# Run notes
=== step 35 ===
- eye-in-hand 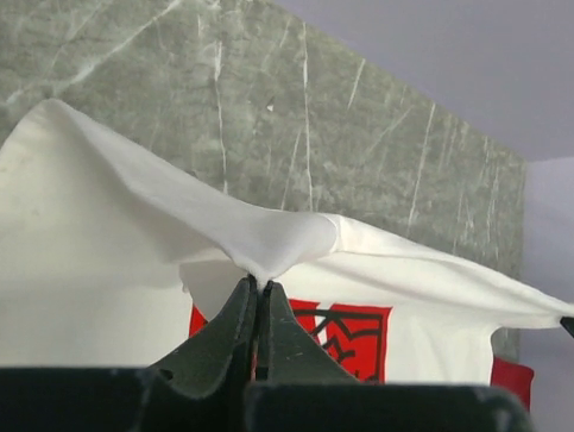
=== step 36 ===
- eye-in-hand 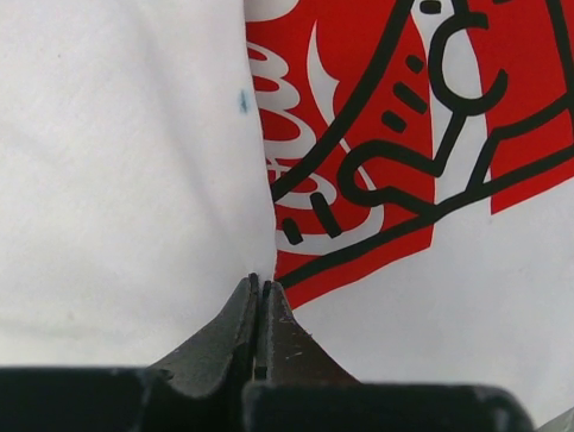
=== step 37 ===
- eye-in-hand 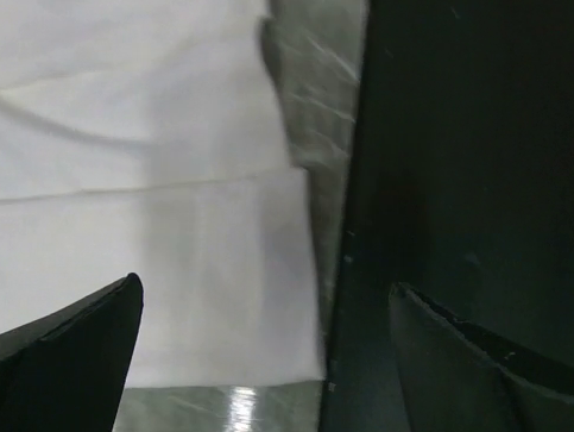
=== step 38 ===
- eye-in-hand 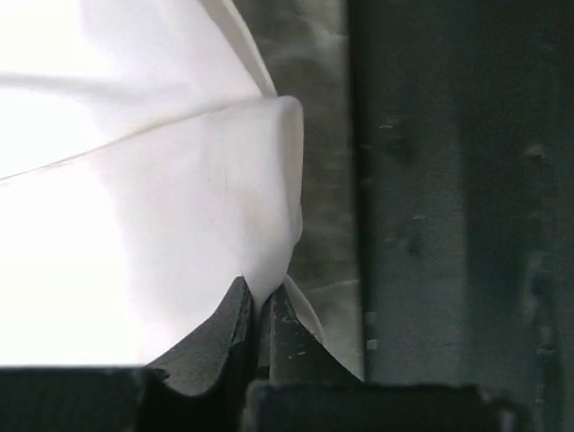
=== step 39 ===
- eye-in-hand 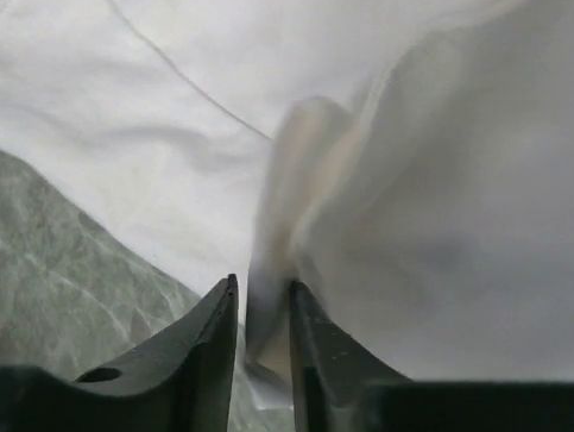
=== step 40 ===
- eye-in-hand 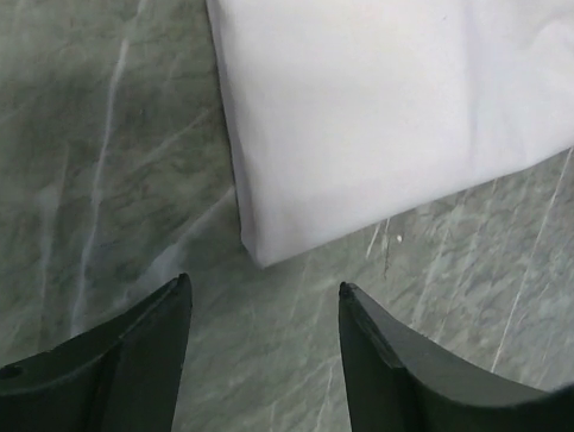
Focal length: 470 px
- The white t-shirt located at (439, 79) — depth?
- 199 millimeters
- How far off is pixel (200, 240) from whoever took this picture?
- 169 millimeters
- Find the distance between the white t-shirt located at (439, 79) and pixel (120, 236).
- 143 millimeters
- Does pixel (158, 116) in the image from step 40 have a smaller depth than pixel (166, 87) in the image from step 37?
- Yes
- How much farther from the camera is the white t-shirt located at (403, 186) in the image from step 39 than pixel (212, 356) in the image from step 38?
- 83 millimeters
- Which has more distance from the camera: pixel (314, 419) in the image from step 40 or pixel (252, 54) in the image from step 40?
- Pixel (314, 419) in the image from step 40
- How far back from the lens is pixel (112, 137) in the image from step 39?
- 219 millimeters
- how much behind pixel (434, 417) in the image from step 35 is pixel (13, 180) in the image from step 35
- 233 millimeters
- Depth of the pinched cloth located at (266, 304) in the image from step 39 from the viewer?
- 147 millimeters
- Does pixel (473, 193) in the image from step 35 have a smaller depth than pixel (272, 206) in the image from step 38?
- No
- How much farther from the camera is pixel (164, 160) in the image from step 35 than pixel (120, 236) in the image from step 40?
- 180 millimeters
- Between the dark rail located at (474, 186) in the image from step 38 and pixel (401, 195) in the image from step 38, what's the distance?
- 25 millimeters
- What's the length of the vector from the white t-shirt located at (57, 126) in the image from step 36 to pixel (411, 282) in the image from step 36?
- 166 millimeters
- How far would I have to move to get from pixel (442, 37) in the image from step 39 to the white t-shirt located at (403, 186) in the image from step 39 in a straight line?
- 51 millimeters
